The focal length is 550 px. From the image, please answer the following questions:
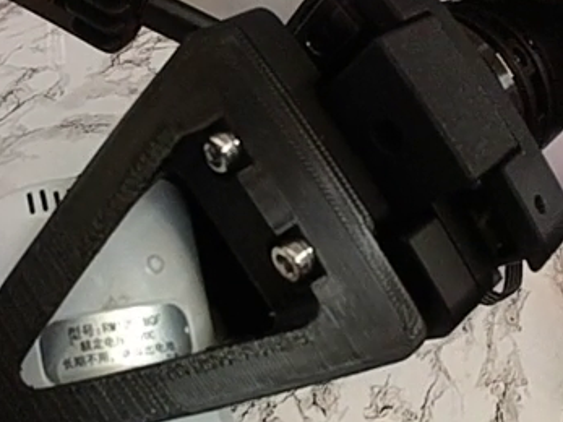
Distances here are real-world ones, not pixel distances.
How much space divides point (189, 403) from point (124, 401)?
1.1 centimetres

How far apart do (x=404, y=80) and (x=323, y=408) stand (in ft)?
0.83

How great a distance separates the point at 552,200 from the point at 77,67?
47.6cm

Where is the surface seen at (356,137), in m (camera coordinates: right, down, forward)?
(0.013, -0.013, 0.094)

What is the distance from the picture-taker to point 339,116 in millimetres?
94

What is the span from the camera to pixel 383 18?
0.286 feet

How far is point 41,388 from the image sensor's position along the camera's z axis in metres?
0.08

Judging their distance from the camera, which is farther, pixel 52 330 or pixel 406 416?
pixel 406 416

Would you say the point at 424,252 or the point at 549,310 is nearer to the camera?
the point at 424,252

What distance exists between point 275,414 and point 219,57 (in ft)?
0.79

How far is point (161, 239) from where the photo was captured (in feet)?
0.34

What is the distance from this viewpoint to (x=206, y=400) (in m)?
0.08

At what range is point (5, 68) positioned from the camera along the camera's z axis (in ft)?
1.50

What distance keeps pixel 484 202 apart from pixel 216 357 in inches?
2.07

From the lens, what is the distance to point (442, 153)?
83mm

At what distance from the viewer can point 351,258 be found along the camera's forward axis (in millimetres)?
89

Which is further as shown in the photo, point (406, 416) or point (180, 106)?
point (406, 416)

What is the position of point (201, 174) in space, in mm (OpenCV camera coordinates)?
(-14, -6, 94)

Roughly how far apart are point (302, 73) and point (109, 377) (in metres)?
0.06

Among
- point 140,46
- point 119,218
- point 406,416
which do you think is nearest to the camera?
point 119,218

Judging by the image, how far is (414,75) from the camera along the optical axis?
8.2 centimetres

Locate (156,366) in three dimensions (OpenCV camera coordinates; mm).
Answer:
(-20, 25, 83)

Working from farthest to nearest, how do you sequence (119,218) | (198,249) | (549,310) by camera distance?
(549,310)
(198,249)
(119,218)
